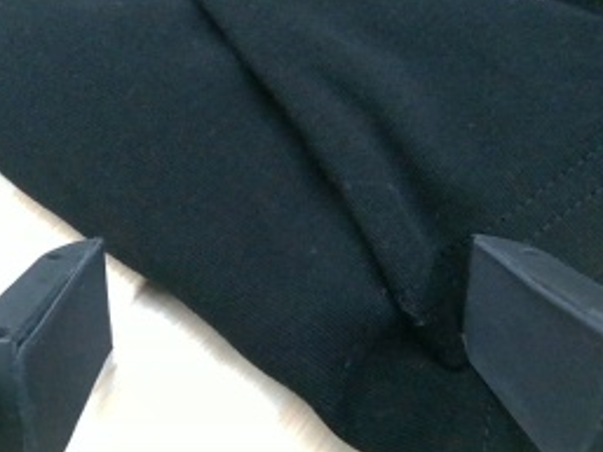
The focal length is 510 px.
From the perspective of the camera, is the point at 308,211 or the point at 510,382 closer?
the point at 510,382

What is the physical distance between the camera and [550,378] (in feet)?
0.260

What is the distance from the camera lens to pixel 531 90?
0.130m

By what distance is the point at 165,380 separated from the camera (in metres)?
0.112

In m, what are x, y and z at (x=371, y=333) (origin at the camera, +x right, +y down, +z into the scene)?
(0.014, 0.022, 0.104)

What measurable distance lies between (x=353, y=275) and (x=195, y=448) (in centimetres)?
5.2

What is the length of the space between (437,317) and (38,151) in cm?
10.1

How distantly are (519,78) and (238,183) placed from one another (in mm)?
74

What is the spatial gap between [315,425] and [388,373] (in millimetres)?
17

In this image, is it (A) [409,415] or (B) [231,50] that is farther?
(B) [231,50]

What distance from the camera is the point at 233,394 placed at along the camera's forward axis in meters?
0.102

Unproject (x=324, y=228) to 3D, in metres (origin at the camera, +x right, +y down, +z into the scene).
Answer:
(0.005, 0.001, 0.116)

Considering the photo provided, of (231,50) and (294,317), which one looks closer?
(294,317)

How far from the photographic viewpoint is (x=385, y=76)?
13.3cm

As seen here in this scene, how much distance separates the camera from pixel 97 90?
5.00 inches

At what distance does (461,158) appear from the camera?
4.72 inches

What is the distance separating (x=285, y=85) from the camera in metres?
0.133
